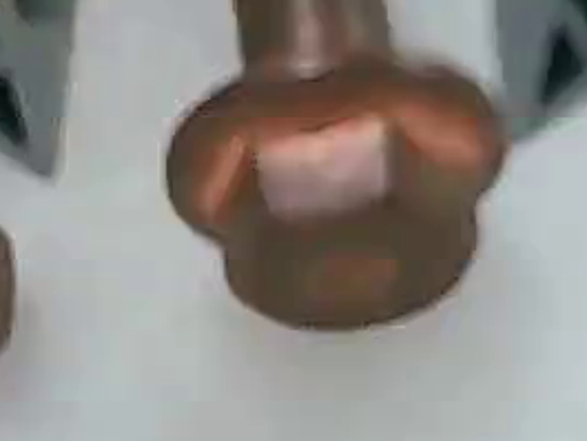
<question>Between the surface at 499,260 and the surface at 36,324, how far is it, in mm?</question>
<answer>68</answer>
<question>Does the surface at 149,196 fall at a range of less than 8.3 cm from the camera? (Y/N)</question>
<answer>N</answer>
